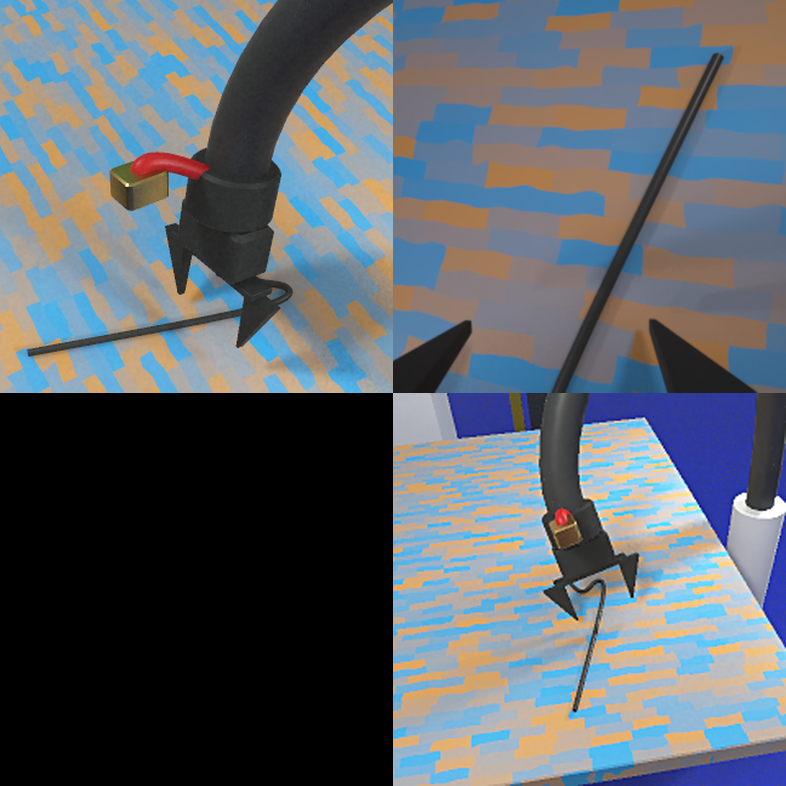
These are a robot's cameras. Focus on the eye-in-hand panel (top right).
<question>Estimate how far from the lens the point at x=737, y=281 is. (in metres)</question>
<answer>0.145</answer>
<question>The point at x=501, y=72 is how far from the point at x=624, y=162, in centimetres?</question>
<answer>10.5</answer>
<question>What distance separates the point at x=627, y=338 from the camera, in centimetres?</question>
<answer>15.1</answer>
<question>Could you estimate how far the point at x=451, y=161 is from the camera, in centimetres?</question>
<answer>19.6</answer>
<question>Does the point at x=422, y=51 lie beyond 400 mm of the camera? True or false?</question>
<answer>False.</answer>
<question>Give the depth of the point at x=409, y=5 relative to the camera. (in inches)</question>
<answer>9.3</answer>
